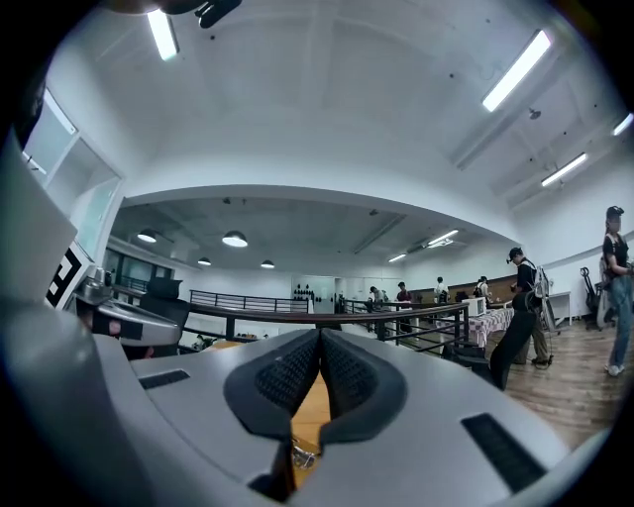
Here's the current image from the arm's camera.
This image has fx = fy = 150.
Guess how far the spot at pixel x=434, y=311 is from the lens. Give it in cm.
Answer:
about 135 cm
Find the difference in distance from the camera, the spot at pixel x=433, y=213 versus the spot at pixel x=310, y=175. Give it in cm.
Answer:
about 24 cm
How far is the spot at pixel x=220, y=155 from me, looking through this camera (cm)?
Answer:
about 146 cm
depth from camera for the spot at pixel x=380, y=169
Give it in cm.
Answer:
about 174 cm
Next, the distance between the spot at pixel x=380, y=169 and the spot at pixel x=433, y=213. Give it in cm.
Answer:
about 95 cm
